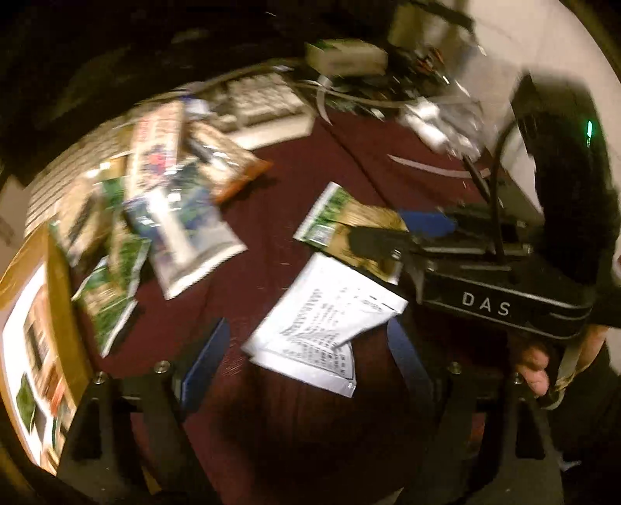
The range from the camera to the spot at pixel (376,371) is 12.8 centimetres.
From the viewpoint of this photo, the spot at pixel (381,288) is 14.6 centimetres away.
Measured in 3D, the distance from the spot at pixel (377,251) to the spot at pixel (381,288) is 3.1 centimetres.
Depth-wise, the spot at pixel (132,223) exceeds the spot at pixel (140,384) by 8.1 centimetres.
The spot at pixel (437,324) is at a depth of 14.2 centimetres.
Looking at the spot at pixel (229,285) and the spot at pixel (377,251), the camera sits closer to the spot at pixel (377,251).
